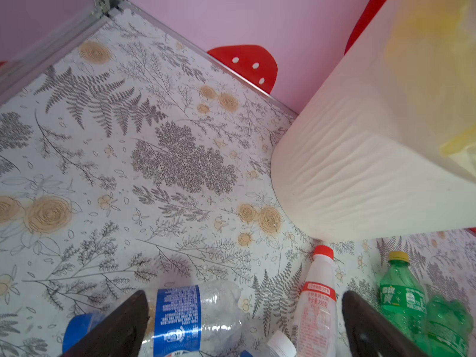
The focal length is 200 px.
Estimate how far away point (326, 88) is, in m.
0.246
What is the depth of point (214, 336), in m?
0.226
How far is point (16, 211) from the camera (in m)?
0.211
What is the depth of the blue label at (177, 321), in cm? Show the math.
True size ≈ 4.1 cm
Edges: (155, 321), (200, 321)
Size in the image = 200 - 155 = 45 px
Depth = focal length · true size / size in the image = 200 · 4.1 / 45 = 18.2 cm
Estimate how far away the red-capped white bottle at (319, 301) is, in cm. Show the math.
True size ≈ 5.0 cm
Edges: (298, 301), (336, 301)
Size in the image = 336 - 298 = 38 px
Depth = focal length · true size / size in the image = 200 · 5.0 / 38 = 26.3 cm
